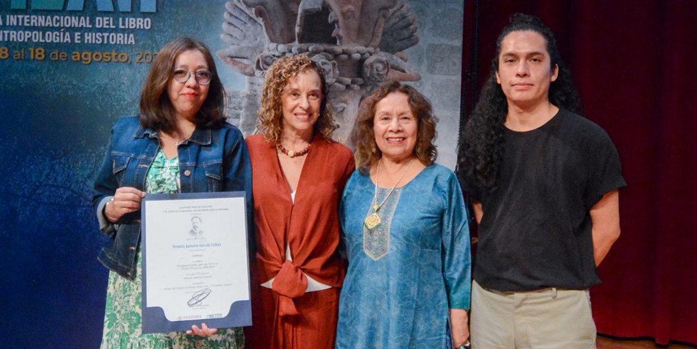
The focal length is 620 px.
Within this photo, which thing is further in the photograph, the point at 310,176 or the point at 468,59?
the point at 468,59

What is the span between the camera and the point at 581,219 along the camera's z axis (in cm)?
208

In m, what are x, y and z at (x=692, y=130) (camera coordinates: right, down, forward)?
(2.22, -0.28, 3.99)

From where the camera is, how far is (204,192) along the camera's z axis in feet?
6.98

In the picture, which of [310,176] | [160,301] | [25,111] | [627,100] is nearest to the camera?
[160,301]

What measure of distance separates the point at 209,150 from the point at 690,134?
3251 mm

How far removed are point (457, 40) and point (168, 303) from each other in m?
2.30

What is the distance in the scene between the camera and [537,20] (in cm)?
212

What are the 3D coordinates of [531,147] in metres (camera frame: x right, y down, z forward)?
(0.62, -0.09, 2.10)

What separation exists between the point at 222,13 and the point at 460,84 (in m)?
1.40

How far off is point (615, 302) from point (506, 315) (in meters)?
2.56

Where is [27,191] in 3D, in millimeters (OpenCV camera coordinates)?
(-1799, 94, 3453)

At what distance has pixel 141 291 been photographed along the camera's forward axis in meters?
2.03

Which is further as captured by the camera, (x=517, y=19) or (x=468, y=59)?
(x=468, y=59)

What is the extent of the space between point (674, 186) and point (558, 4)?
4.63ft

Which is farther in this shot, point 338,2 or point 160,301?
point 338,2

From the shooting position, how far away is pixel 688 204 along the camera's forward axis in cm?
405

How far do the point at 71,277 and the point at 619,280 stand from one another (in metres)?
3.53

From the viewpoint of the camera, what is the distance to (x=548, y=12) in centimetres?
403

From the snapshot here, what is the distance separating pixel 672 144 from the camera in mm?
4004

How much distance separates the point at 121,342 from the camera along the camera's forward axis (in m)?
2.15

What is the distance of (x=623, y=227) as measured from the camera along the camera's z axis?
4180mm

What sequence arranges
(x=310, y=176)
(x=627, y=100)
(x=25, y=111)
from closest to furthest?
(x=310, y=176)
(x=25, y=111)
(x=627, y=100)
